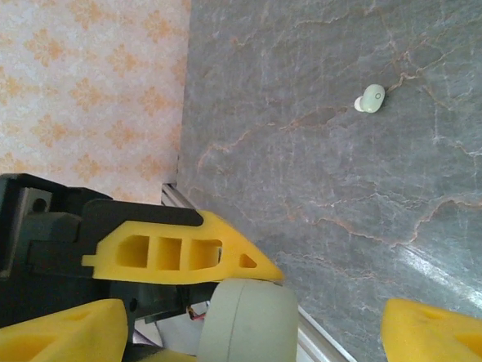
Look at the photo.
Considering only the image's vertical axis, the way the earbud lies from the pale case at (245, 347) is up.
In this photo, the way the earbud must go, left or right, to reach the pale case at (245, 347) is left.
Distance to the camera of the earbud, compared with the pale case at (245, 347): farther.
